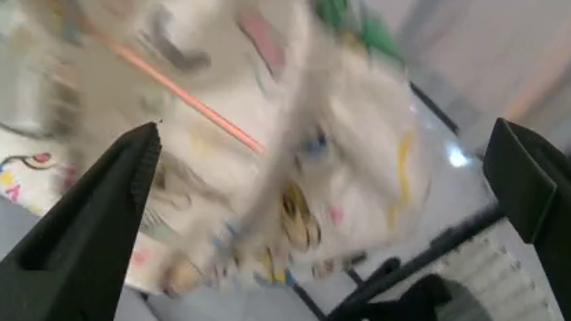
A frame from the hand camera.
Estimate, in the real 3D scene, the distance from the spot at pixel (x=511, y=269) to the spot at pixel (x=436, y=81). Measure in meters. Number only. 0.685
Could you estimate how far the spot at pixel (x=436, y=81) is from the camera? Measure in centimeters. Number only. 132.5
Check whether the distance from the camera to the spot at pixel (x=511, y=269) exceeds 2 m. Nope
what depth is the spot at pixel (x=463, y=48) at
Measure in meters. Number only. 1.188
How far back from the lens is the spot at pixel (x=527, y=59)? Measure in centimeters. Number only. 104.2
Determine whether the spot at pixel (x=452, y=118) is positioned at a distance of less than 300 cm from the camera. Yep
